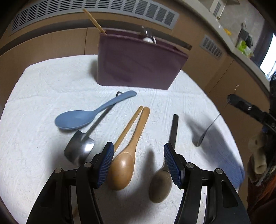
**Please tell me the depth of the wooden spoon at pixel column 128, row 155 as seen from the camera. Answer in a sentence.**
The depth is 124 millimetres.

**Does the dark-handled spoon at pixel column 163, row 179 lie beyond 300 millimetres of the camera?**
No

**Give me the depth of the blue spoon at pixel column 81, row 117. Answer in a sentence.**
It's 138 millimetres away.

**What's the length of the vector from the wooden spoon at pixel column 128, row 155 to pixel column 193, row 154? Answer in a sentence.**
It comes to 121 millimetres.

